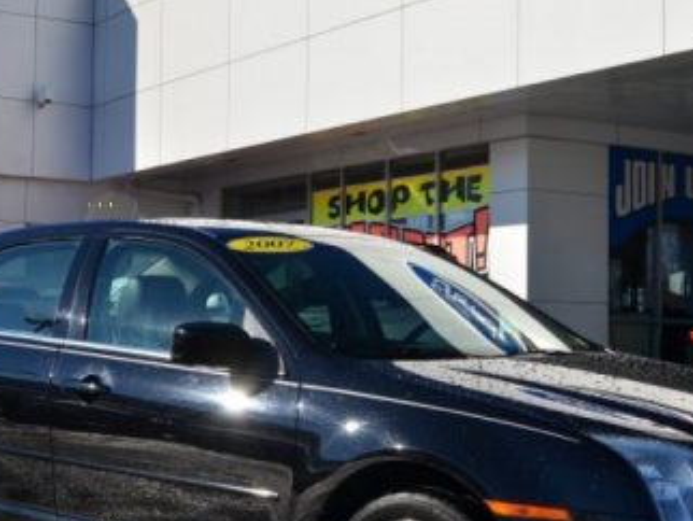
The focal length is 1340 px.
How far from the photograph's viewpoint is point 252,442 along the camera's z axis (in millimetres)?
4282

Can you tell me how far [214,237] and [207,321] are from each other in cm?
55

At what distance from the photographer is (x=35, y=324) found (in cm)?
517

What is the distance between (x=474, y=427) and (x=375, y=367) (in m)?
0.49

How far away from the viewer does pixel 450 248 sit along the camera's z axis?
17257 mm

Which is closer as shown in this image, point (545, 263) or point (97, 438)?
point (97, 438)

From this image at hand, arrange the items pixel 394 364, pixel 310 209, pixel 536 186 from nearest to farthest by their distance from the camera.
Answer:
pixel 394 364 < pixel 536 186 < pixel 310 209

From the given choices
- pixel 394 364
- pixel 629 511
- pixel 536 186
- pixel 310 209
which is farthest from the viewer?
pixel 310 209

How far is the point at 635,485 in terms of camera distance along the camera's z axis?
361 centimetres

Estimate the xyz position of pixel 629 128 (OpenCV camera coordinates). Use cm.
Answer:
(354, -165, 1673)

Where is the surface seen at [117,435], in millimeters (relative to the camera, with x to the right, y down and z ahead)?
(-799, 612, 4644)

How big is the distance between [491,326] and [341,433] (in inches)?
44.3

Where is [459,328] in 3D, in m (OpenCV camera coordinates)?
(0.41, 0.25, 4.84)

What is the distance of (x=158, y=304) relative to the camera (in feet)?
15.9

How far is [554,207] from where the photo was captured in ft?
53.0

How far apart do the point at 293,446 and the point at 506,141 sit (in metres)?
12.4

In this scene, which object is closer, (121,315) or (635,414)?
(635,414)

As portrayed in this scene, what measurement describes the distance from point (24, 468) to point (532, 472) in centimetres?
215

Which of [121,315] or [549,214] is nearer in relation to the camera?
[121,315]

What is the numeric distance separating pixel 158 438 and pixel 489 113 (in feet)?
39.7

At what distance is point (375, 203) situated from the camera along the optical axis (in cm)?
1872

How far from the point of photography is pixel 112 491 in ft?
15.3

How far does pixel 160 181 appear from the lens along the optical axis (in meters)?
22.6
